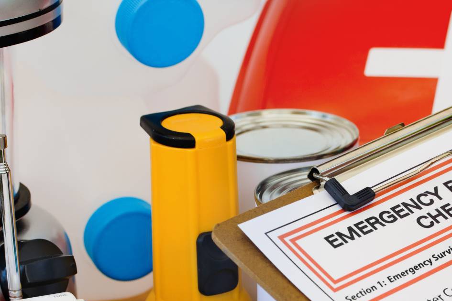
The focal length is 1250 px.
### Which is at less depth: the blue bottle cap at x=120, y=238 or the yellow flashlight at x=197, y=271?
the yellow flashlight

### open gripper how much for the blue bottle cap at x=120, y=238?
0.050 m

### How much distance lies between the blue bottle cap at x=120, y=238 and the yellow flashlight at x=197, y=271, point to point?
0.134 m

